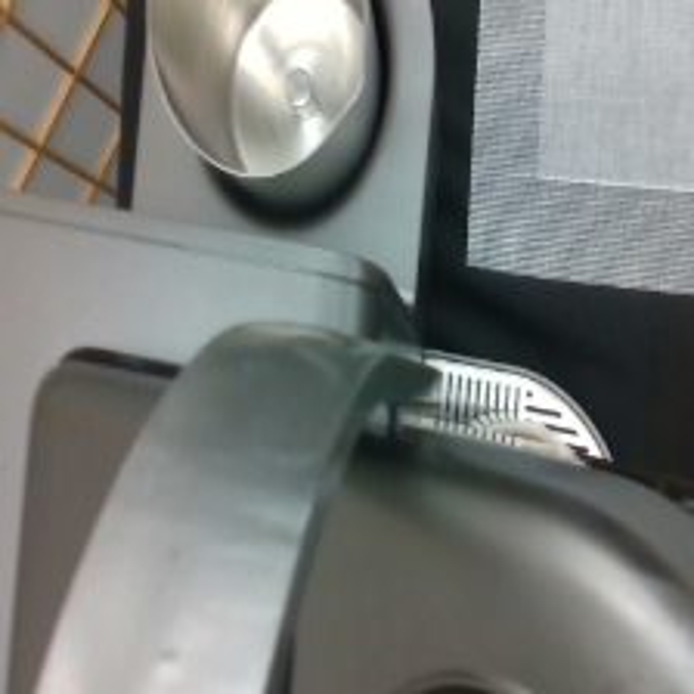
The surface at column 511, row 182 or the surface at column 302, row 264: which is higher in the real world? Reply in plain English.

Of the surface at column 511, row 182 and the surface at column 302, row 264, the surface at column 302, row 264 is higher.

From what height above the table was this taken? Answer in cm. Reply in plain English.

The camera is 47.6 centimeters above the table.

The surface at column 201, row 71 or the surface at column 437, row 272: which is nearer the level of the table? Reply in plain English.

The one that's lower is the surface at column 437, row 272.

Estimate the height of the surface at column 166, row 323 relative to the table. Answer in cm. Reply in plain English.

Measured up from the table, the surface at column 166, row 323 is at 26.2 centimeters.

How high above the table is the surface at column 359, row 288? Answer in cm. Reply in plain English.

Measured up from the table, the surface at column 359, row 288 is at 25.6 centimeters.

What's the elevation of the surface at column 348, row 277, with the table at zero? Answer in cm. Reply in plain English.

Relative to the table, the height of the surface at column 348, row 277 is 25.8 centimeters.

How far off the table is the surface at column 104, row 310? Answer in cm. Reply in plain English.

The surface at column 104, row 310 is 26.0 centimeters above the table.

